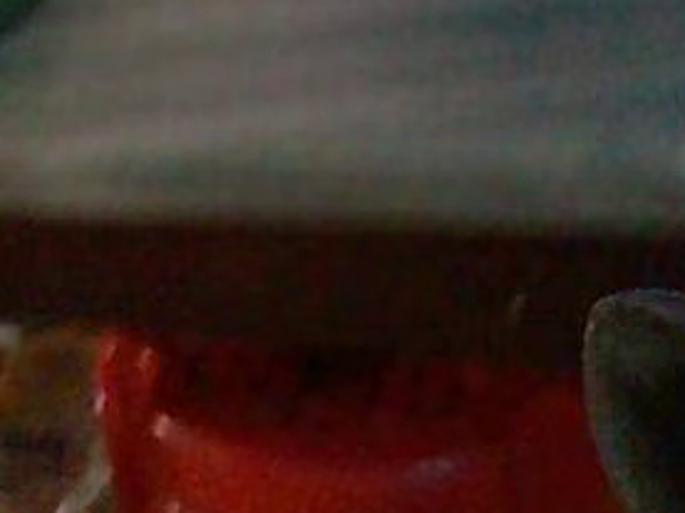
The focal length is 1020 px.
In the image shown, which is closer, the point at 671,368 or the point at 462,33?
the point at 671,368

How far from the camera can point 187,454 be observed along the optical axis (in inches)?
20.41

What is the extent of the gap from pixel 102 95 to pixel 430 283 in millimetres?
85

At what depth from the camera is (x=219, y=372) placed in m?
0.52

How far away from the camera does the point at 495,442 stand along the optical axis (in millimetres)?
471

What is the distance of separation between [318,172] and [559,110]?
47 mm

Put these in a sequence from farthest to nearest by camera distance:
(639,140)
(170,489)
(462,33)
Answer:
(170,489), (462,33), (639,140)

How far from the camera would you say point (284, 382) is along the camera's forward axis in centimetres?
50.4

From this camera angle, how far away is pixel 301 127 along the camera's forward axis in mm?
204

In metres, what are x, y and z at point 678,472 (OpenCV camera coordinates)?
(0.028, 0.018, 0.089)

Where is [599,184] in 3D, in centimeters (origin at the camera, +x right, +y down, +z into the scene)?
(4.5, -1.3, 18.7)

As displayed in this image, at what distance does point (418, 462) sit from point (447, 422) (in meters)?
0.02

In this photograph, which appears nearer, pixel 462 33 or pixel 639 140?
pixel 639 140

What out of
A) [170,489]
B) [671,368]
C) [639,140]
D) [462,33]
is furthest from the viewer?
[170,489]

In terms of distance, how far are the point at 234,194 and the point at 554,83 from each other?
67mm

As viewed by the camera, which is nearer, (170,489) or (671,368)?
(671,368)

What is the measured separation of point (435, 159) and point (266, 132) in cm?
3.5

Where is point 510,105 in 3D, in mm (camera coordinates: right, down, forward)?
(32, -29, 199)

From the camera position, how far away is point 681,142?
18.3 centimetres

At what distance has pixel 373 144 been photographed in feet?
0.65

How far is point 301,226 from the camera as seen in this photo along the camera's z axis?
0.21 meters

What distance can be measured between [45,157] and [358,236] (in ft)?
0.23

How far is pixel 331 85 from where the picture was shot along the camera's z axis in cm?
21.4
